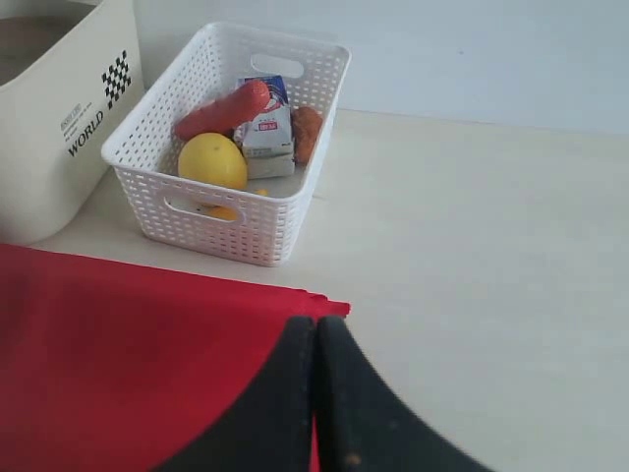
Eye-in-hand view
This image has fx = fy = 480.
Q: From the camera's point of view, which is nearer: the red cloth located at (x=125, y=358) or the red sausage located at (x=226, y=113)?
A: The red cloth, it seems.
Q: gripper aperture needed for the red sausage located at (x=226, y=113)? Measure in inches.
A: It measures about 1.0 inches.
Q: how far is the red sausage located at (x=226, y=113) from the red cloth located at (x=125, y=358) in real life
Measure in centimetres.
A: Close to 20.8 centimetres.
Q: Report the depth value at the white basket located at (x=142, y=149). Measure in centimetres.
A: About 38.6 centimetres from the camera.
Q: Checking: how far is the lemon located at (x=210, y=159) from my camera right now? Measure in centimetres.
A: The lemon located at (x=210, y=159) sits about 38.9 centimetres away.
